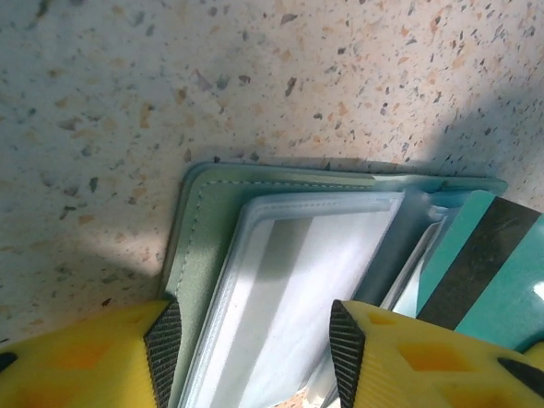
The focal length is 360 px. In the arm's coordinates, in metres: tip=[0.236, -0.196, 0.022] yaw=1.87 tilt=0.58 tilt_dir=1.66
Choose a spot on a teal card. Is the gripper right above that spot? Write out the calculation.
Teal card: pixel (508, 288)
Where the gripper would land: (244, 304)
Offset right in the image ≈ 0.077 m
Offset up in the image ≈ -0.010 m (as if seen from straight overhead; perspective puts the point's pixel above the landing spot)
Image right, in the arm's axes = (cos(yaw), sin(yaw)) = (cos(1.87), sin(1.87)) = (-0.295, 0.956)
Image up, in the arm's axes = (-sin(yaw), cos(yaw)) = (-0.956, -0.295)
Move = offset right × image right + offset up × image up = 0.077 × (-0.295, 0.956) + (-0.010) × (-0.956, -0.295) = (-0.013, 0.077) m
New position = tip + move = (0.236, -0.196) + (-0.013, 0.077) = (0.223, -0.119) m
Distance to move = √((-0.013)² + 0.077²) = 0.078 m
Lined up (within 0.02 m)? 0.078 ≥ 0.02, so no
